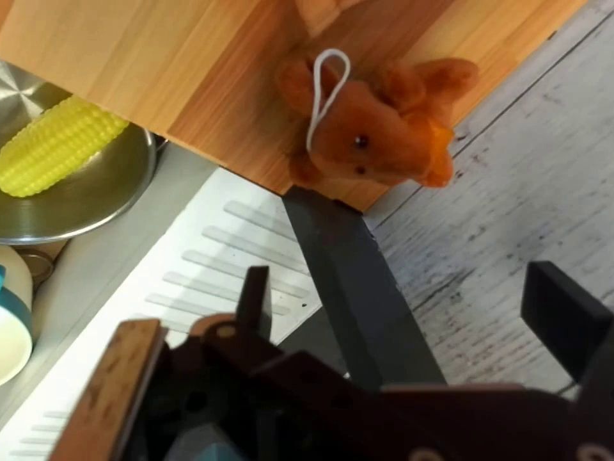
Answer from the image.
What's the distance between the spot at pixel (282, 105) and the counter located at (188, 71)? 0.039 m
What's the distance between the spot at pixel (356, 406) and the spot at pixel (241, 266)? 0.182 m
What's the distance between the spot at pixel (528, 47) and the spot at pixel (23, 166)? 0.253 m
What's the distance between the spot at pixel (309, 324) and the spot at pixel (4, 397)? 0.220 m
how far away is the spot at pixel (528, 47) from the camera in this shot 0.194 m
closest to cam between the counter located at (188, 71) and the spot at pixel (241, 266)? the counter located at (188, 71)
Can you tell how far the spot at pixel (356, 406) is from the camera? 0.081 m
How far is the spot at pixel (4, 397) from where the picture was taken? 0.330 m
